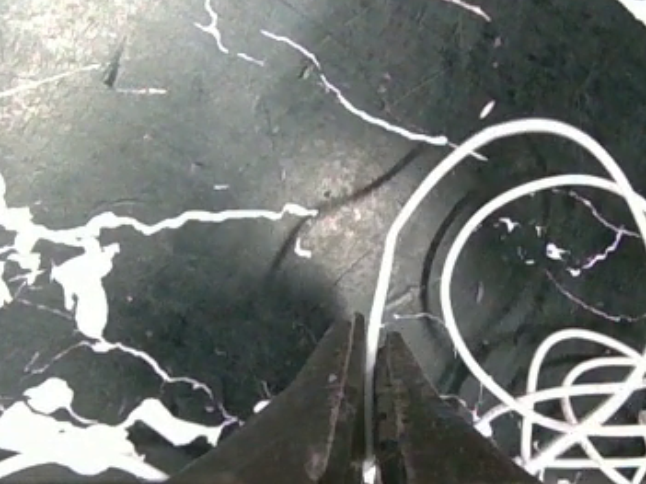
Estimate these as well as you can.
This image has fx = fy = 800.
Report the depth value at pixel x=45, y=6.
[1] 22.6 centimeters [2] 15.1 centimeters
-> 2
Compute the depth of pixel x=70, y=420 in camera coordinates.
[1] 5.5 centimeters [2] 16.4 centimeters [3] 28.3 centimeters [4] 9.5 centimeters
-> 2
depth of pixel x=28, y=321
[1] 15.9 centimeters [2] 29.6 centimeters
-> 1
Pixel x=486, y=392 is less than 7 centimeters from camera, true?
[1] Yes [2] No
-> 2
How much further from the lens than pixel x=411, y=475 is pixel x=23, y=337?
[1] 17.1 centimeters [2] 8.0 centimeters
-> 2
In three-dimensional space, how far apart are pixel x=411, y=475 and pixel x=486, y=392?
[1] 45.3 centimeters [2] 10.6 centimeters [3] 93.5 centimeters [4] 21.9 centimeters
-> 2
How far do you reckon pixel x=23, y=337 is from pixel x=602, y=271?
[1] 23.1 centimeters [2] 12.7 centimeters
-> 2
